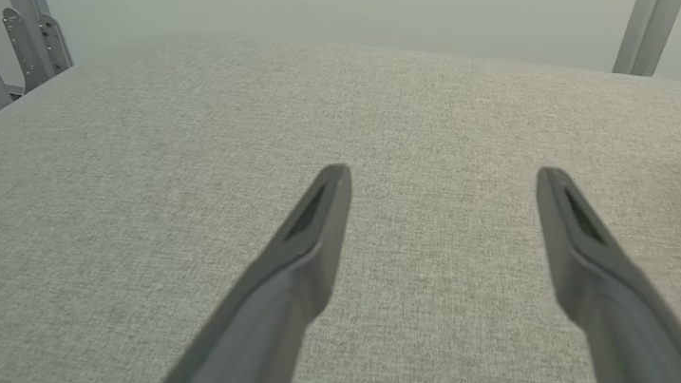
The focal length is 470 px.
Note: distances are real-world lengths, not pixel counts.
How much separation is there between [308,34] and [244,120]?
1.622ft

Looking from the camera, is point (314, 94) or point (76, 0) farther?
point (76, 0)

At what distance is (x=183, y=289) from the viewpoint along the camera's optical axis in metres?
0.230

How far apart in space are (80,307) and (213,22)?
2.244 ft

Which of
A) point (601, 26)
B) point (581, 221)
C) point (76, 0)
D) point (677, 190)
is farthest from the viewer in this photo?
point (76, 0)

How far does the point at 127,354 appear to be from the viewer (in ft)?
0.686

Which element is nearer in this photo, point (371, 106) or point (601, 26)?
point (371, 106)

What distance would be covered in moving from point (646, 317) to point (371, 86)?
327 mm

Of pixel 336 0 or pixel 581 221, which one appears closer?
pixel 581 221

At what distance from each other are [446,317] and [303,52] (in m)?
0.310

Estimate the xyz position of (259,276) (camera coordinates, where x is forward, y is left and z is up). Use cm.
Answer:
(7.9, 1.2, -1.3)

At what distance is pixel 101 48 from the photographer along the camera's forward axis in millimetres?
905

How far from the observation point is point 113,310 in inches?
8.87

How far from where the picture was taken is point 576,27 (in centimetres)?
65.5

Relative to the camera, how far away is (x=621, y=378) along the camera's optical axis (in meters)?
0.061

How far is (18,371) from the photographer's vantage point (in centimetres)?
20.8

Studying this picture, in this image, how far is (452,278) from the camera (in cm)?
22.0

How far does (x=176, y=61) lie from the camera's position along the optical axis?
0.430m

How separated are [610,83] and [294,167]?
0.304 m

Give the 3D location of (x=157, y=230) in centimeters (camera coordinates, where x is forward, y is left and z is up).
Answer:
(25.8, 9.2, -1.9)

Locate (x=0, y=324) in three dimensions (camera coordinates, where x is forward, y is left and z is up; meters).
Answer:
(0.224, 0.144, -0.056)

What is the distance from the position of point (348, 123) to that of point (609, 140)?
0.612 feet

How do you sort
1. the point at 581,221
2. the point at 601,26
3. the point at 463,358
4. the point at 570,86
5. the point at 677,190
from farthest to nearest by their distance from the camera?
the point at 601,26, the point at 570,86, the point at 677,190, the point at 463,358, the point at 581,221
